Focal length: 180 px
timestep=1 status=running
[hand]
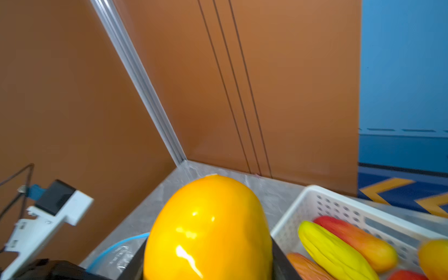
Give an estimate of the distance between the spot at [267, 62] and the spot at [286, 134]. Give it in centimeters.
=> 16.5 cm
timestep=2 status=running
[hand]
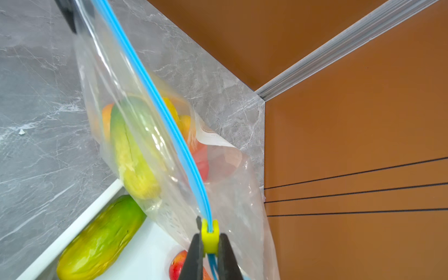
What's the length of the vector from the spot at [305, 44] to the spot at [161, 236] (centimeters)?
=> I get 60.7 cm.
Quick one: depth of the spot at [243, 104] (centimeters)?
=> 59.1 cm.
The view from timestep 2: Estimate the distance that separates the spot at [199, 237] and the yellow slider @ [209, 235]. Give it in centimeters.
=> About 0.5 cm, straight-line.
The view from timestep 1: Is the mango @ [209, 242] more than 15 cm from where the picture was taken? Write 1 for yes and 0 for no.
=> 0
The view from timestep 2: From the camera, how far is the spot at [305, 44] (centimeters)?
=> 56.8 cm from the camera.
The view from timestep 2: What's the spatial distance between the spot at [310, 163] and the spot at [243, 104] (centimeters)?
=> I'd say 25.3 cm.
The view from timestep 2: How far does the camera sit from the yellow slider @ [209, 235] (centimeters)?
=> Around 8.7 cm.
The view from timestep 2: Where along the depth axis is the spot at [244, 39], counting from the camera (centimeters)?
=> Its depth is about 57.1 cm.
